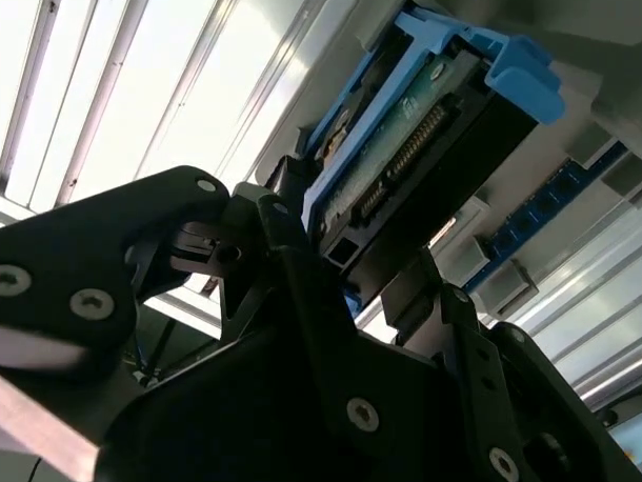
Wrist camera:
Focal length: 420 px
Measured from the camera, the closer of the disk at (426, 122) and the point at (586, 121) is the disk at (426, 122).
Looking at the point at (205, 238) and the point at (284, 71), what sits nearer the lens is the point at (205, 238).
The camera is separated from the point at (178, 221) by 9.1 centimetres.
